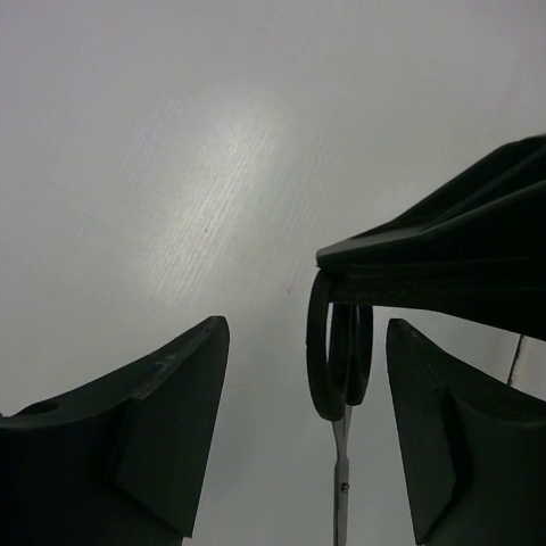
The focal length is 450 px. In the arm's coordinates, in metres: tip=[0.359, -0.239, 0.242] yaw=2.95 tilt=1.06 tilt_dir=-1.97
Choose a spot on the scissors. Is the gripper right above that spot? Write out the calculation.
Scissors: at (338, 374)
Spot straight below the gripper: (305, 327)
Error right in the image ≈ 0.011 m
Error up in the image ≈ -0.016 m
Image right, in the arm's axes = (cos(yaw), sin(yaw)) = (cos(2.95), sin(2.95)) = (-0.982, 0.190)
Image up, in the arm's axes = (-sin(yaw), cos(yaw)) = (-0.190, -0.982)
Move = error right × image right + error up × image up = 0.011 × (-0.982, 0.190) + (-0.016) × (-0.190, -0.982) = (-0.008, 0.018) m
Goal = tip + move = (0.359, -0.239) + (-0.008, 0.018) = (0.351, -0.221) m
Length of the move = √((-0.008)² + 0.018²) = 0.01970 m
Lined up (within 0.02 m)? 0.01970 < 0.02, so yes
